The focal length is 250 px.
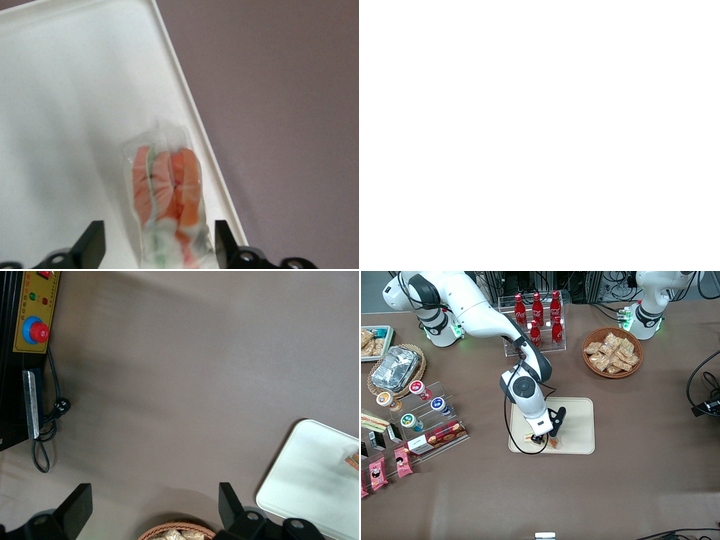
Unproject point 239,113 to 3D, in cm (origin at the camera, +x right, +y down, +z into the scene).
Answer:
(5.9, -2.0, 24.8)

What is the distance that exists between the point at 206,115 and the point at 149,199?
10.0 cm

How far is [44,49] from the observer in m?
0.24

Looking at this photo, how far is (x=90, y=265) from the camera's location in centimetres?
11.7

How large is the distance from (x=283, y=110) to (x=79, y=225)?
225 mm

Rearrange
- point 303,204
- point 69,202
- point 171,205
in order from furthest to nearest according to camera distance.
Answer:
point 303,204
point 69,202
point 171,205

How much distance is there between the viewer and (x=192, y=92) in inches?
9.69

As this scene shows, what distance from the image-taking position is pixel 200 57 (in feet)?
0.82

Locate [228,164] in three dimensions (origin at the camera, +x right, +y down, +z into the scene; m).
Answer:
(0.047, 0.030, 0.242)

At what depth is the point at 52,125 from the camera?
229 millimetres

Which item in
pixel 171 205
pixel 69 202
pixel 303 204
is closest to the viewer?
pixel 171 205

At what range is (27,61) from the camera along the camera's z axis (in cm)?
23.3

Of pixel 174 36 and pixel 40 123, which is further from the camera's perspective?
pixel 174 36

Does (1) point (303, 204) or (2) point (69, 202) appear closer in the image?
(2) point (69, 202)

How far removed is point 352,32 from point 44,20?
1.037 ft

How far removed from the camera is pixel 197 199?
19.1cm

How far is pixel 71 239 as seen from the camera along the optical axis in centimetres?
22.0

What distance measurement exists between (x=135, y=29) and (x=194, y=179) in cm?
15.8

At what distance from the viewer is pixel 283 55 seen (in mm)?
259

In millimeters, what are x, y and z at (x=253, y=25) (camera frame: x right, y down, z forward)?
(76, -113, 259)

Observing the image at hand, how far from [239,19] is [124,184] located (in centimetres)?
20.1

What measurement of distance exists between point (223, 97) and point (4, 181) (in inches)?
8.56

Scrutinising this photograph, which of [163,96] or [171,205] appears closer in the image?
[171,205]
